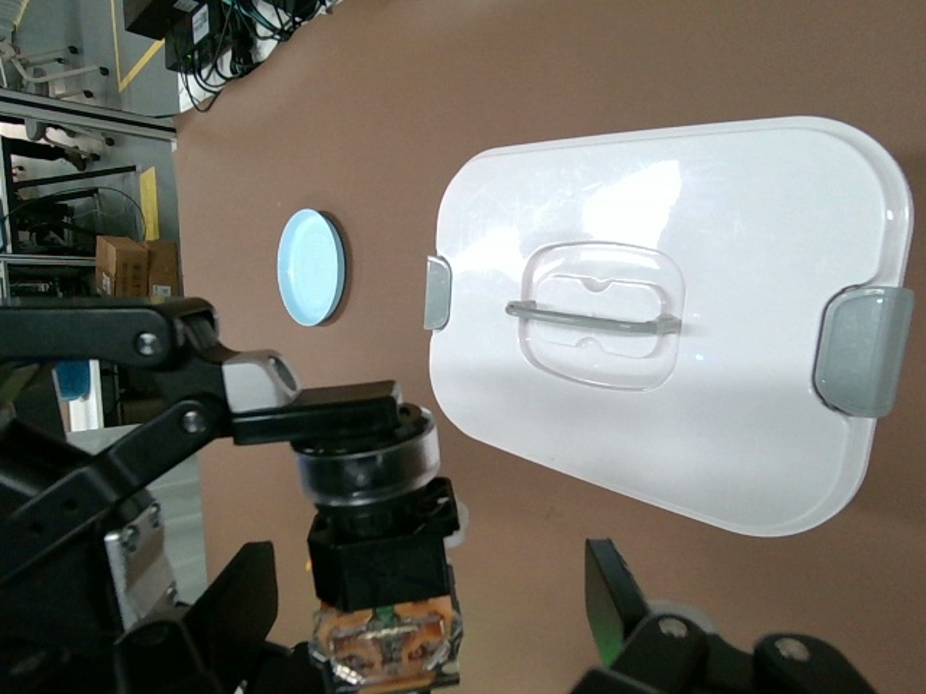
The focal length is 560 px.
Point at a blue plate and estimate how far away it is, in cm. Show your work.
Position in the image: (310, 259)
Opposite edges: (311, 210), (311, 324)
Apparent size = 324 - 210 = 114 px
True size ≈ 18.0 cm
Depth = focal length × true size / apparent size = 560 × 18.0 / 114 = 88.4 cm
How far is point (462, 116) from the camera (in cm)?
65.9
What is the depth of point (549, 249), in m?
0.40
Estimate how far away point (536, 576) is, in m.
0.63
